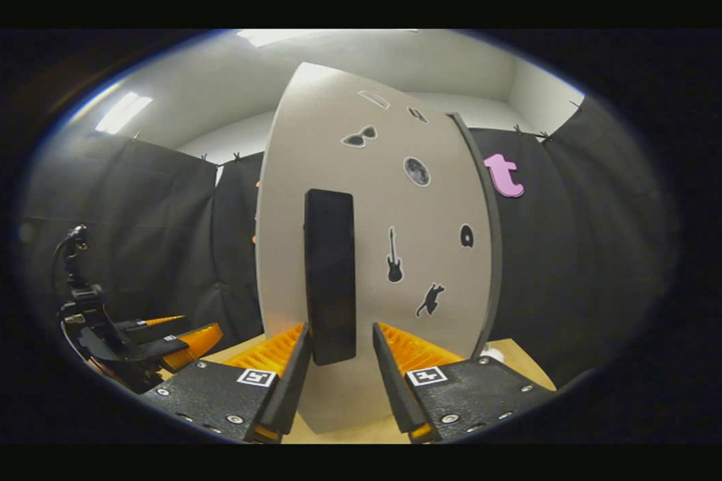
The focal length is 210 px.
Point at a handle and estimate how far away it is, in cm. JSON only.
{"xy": [330, 274], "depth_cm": 15.0}
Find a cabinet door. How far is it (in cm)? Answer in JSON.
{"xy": [378, 216], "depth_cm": 19.7}
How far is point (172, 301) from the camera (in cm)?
84.6
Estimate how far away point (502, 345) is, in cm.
60.7
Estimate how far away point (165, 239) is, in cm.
88.9
